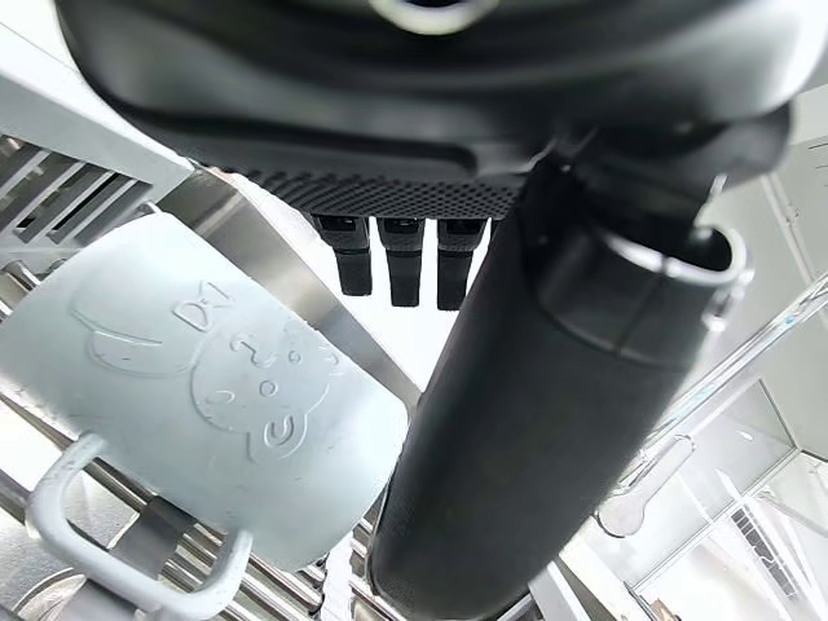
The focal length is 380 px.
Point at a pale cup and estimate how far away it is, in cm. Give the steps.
Position in the image: (196, 375)
Endpoints: (21, 304), (321, 554)
Span in the image = √((321 - 21)² + (554 - 304)²) = 391 px
Actual span ≈ 11.1 cm
Depth = focal length · actual span / span in the image = 380 · 11.1 / 391 = 10.8 cm
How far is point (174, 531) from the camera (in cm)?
11.1
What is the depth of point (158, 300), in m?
0.115
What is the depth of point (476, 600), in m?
0.074
